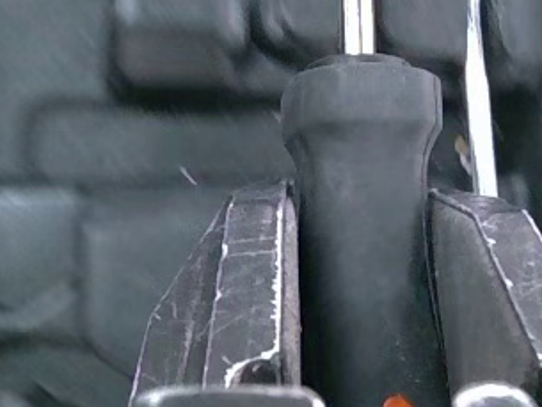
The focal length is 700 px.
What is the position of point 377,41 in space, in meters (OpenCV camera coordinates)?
(0.019, -0.029, 0.124)

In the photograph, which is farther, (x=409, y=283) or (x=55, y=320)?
(x=55, y=320)

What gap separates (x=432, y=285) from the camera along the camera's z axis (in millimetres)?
88

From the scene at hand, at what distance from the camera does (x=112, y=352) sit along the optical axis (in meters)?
0.11

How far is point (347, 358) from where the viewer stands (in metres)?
0.08

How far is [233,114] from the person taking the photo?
12.3 centimetres

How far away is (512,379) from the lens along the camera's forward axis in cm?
6.3

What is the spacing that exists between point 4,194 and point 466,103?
8.1 centimetres

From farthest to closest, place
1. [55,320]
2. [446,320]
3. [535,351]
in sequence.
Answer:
[55,320] > [446,320] > [535,351]

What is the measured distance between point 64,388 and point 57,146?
3.9 centimetres

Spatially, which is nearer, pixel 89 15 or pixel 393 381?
pixel 393 381

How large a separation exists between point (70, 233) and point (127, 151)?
0.053ft

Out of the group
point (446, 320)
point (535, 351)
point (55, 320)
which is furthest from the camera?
point (55, 320)

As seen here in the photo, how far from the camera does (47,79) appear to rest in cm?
11.9

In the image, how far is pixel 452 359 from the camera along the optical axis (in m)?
0.08

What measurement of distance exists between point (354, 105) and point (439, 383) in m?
0.04

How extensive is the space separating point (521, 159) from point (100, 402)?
0.273 feet

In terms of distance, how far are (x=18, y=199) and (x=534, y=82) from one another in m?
0.09

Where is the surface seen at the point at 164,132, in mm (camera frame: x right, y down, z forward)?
(-18, -12, 121)

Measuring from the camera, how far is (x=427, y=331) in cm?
8.4

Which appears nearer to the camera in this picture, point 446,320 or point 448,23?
point 446,320

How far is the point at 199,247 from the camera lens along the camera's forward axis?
0.08 metres

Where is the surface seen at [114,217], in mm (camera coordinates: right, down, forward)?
(-25, 2, 116)
